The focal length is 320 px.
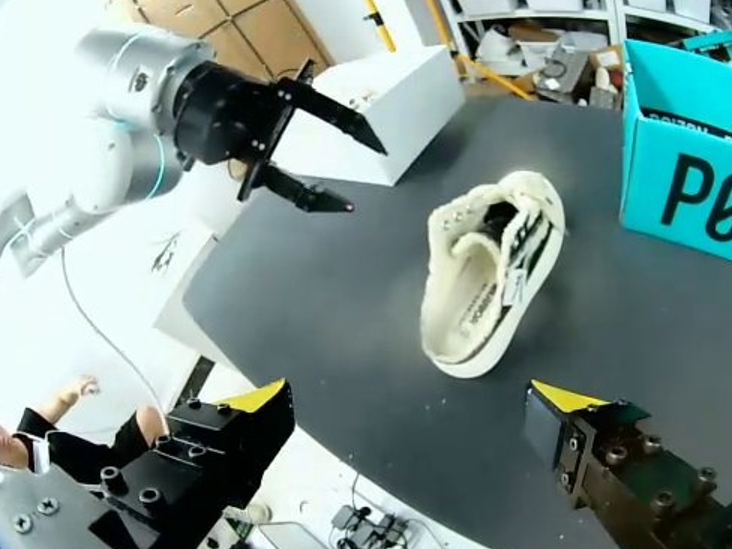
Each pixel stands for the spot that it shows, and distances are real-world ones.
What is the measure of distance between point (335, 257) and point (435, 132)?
308 mm

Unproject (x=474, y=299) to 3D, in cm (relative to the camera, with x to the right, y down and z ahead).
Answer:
(11.0, 2.5, 30.7)

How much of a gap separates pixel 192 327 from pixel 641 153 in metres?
1.383

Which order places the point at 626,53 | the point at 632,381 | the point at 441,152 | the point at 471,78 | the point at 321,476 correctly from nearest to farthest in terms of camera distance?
1. the point at 632,381
2. the point at 626,53
3. the point at 441,152
4. the point at 321,476
5. the point at 471,78

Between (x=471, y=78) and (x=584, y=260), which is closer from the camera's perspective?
(x=584, y=260)

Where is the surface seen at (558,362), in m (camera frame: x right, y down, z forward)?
(0.181, 0.085, 0.253)

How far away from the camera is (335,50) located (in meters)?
1.492

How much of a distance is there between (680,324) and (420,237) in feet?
1.131

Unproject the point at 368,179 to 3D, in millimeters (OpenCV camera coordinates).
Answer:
(1, -168, 543)

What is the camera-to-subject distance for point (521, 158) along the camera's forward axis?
422mm

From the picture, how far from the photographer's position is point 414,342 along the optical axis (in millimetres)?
341

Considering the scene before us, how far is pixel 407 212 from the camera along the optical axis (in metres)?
0.464

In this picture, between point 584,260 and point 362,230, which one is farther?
point 362,230

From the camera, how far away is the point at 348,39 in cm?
153.1

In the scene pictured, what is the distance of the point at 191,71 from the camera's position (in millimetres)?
196

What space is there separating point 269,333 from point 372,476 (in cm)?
26.1

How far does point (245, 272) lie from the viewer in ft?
1.904

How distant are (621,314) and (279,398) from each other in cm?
31.7

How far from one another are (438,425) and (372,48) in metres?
2.128

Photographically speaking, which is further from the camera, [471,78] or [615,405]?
[471,78]

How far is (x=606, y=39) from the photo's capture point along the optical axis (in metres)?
1.240

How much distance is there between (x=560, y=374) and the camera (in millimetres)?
246

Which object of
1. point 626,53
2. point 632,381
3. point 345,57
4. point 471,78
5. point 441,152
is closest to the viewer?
point 632,381
